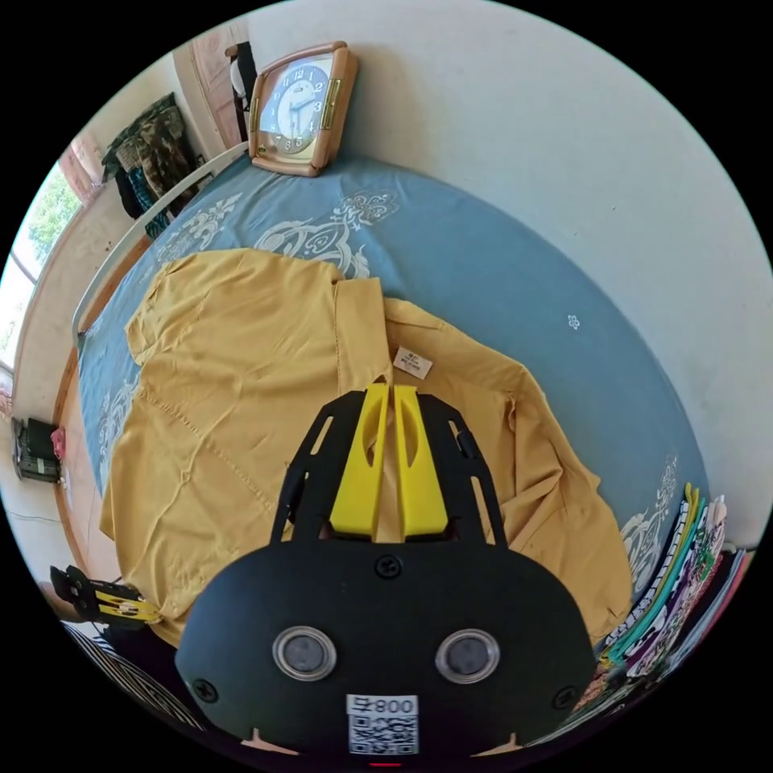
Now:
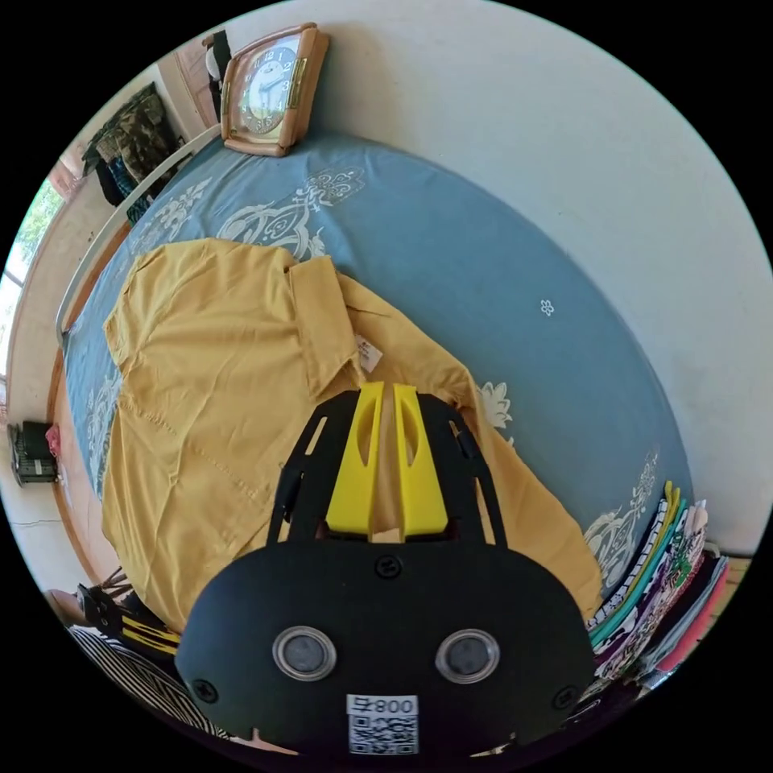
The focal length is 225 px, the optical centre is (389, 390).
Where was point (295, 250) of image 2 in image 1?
[339, 265]
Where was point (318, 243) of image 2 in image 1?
[361, 259]
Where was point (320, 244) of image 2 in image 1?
[364, 260]
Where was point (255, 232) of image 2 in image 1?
[296, 246]
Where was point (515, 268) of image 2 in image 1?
[543, 287]
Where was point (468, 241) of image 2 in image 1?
[500, 262]
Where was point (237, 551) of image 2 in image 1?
hidden
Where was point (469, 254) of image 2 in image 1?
[502, 274]
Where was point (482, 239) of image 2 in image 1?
[512, 261]
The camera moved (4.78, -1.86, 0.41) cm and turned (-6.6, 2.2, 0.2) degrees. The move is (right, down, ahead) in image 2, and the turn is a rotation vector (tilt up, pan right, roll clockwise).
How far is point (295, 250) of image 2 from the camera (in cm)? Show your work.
In image 1: (339, 265)
Lens distortion: too large to triangulate
Depth by eye ≈ 26.3 cm
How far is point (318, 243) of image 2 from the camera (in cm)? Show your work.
In image 1: (361, 259)
Lens distortion: too large to triangulate
Depth by eye ≈ 26.4 cm
